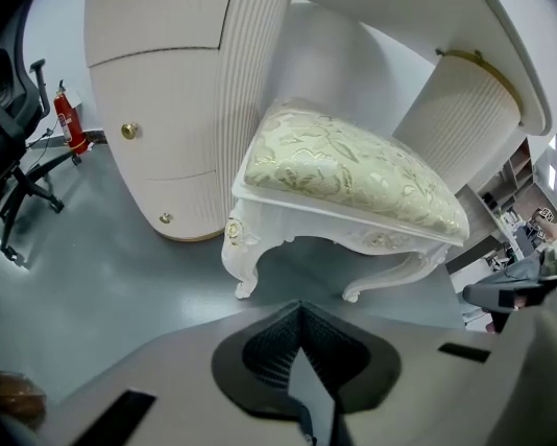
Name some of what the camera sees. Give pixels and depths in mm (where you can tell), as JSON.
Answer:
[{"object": "red fire extinguisher", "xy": [72, 121]}, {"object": "black office chair", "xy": [9, 117]}, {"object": "stool", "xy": [348, 174], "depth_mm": 138}]

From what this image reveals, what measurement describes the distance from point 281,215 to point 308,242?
45.0 cm

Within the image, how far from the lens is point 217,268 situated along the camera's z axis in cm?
45.1

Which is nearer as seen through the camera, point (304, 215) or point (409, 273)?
point (304, 215)

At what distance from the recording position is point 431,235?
16.1 cm

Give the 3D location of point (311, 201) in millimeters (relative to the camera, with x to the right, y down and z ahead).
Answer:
(31, -21, 145)

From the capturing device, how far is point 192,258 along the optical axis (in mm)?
453

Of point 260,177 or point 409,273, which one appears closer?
point 260,177

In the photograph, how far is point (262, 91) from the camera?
357mm

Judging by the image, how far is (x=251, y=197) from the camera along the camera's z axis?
0.462 feet

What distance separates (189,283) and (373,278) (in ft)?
1.65

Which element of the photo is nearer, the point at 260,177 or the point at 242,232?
the point at 260,177

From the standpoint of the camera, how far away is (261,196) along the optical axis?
0.464ft

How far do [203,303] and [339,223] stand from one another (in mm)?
407

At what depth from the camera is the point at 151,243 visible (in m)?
0.45

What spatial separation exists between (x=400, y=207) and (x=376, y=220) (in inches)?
1.37

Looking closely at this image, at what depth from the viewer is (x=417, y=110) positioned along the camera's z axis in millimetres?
309

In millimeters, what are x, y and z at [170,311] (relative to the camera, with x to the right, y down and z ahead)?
(-288, 228, 344)
